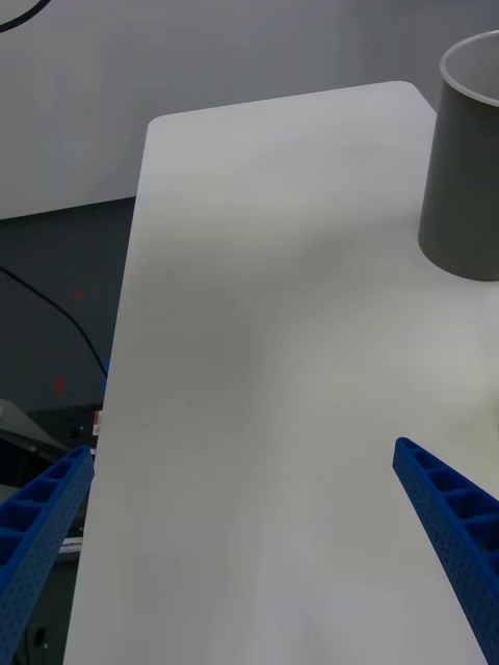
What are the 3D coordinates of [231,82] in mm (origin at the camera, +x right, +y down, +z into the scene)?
(-57, -1037, 1656)

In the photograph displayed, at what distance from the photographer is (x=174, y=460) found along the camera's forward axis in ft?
1.295

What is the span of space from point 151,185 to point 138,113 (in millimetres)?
1216

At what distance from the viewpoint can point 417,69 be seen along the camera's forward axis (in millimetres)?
1737

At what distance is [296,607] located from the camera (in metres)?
0.322

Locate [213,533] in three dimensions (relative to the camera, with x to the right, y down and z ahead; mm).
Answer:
(-28, 173, 354)

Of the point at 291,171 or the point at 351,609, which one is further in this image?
the point at 291,171

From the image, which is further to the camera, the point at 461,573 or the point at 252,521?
the point at 252,521

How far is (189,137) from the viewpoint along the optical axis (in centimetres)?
79.9

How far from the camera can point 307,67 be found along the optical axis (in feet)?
5.451

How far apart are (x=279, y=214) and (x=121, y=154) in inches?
58.41

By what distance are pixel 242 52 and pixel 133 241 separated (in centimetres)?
136.9

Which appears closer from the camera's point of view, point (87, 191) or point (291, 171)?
point (291, 171)

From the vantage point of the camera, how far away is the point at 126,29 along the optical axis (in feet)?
4.719

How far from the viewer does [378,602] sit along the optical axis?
1.056 ft

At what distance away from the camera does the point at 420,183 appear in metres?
0.647

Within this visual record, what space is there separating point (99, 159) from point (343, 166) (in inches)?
58.23

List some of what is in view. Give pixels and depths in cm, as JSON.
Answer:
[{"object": "gray bin", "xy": [467, 178], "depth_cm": 44.0}]
